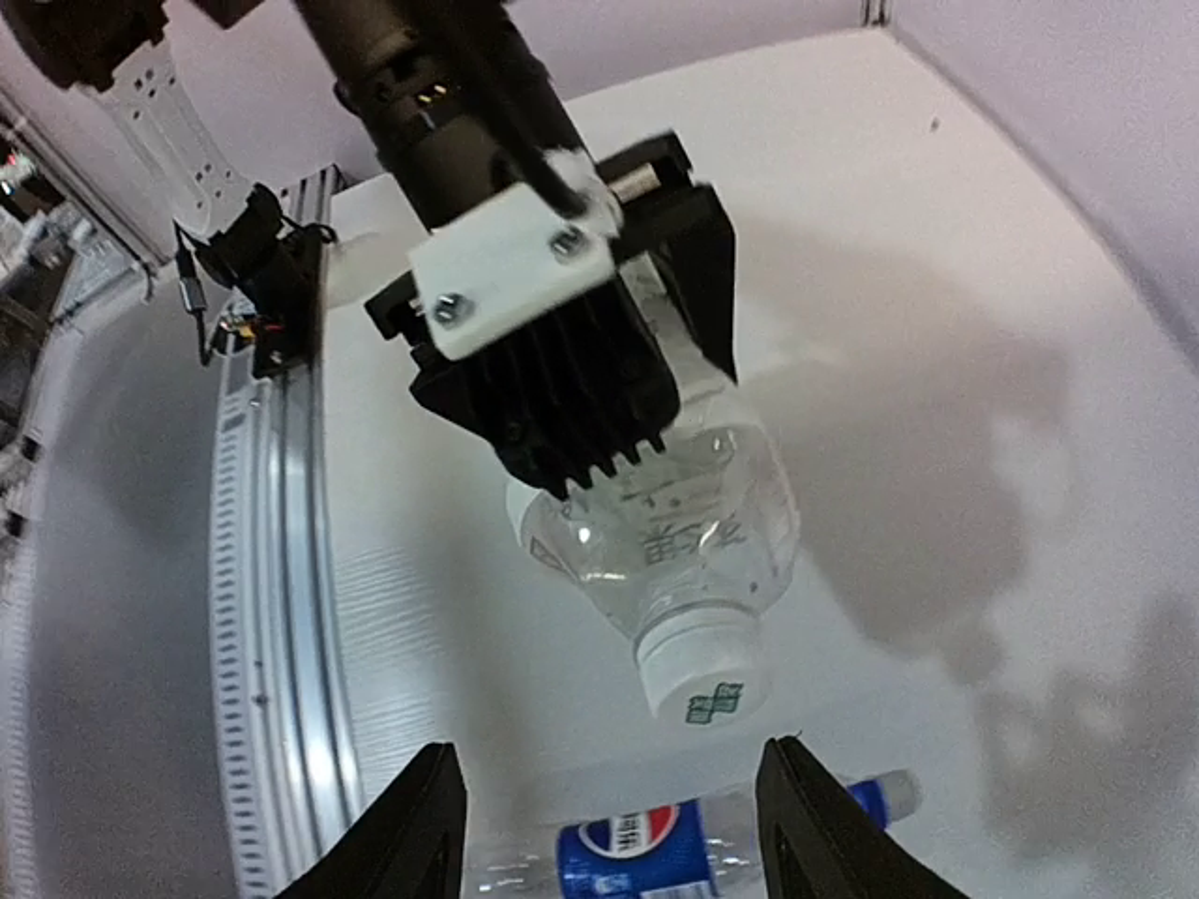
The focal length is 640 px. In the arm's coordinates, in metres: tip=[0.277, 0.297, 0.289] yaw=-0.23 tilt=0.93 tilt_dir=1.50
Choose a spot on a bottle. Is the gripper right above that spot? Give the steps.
Bottle: at (694, 851)
Spot straight below the gripper: (714, 756)
Gap right in the image ≈ -0.008 m
Gap up in the image ≈ -0.048 m
Image right, in the arm's axes = (cos(yaw), sin(yaw)) = (cos(-0.23), sin(-0.23)) = (0.974, -0.228)
Image up, in the arm's axes = (-sin(yaw), cos(yaw)) = (0.228, 0.974)
Move = gap right × image right + gap up × image up = -0.008 × (0.974, -0.228) + (-0.048) × (0.228, 0.974) = (-0.019, -0.045) m
Goal = tip + move = (0.277, 0.297) + (-0.019, -0.045) = (0.258, 0.252) m
Length of the move = √((-0.019)² + (-0.045)²) = 0.049 m
Lined up (within 0.02 m)? 0.049 ≥ 0.02, so no
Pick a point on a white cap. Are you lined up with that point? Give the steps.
White cap: at (701, 660)
Spot straight below the gripper: (714, 756)
Gap right in the image ≈ 0.013 m (measured parallel to the ground, though from here the point appears left of the landing spot)
Gap up in the image ≈ 0.024 m
Image right, in the arm's axes = (cos(yaw), sin(yaw)) = (cos(-0.23), sin(-0.23)) = (0.974, -0.228)
Image up, in the arm's axes = (-sin(yaw), cos(yaw)) = (0.228, 0.974)
Move = gap right × image right + gap up × image up = 0.013 × (0.974, -0.228) + 0.024 × (0.228, 0.974) = (0.018, 0.020) m
Goal = tip + move = (0.277, 0.297) + (0.018, 0.020) = (0.295, 0.317) m
Length of the move = √(0.018² + 0.020²) = 0.027 m
Lined up (within 0.02 m)? 0.027 ≥ 0.02, so no
